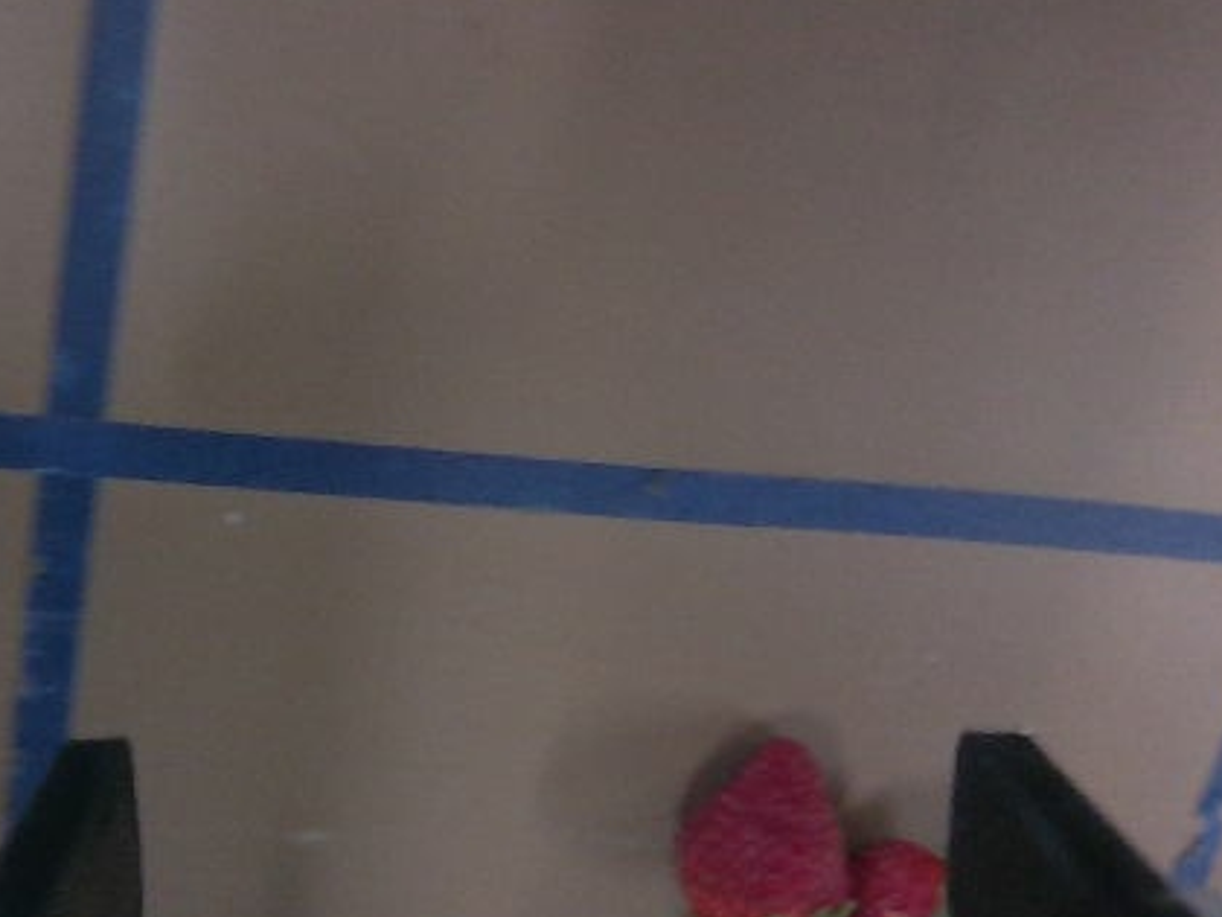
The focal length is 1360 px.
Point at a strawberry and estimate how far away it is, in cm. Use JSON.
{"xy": [763, 877], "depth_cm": 24.1}
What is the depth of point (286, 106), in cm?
20.8
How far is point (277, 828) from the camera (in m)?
0.251
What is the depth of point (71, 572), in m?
0.228
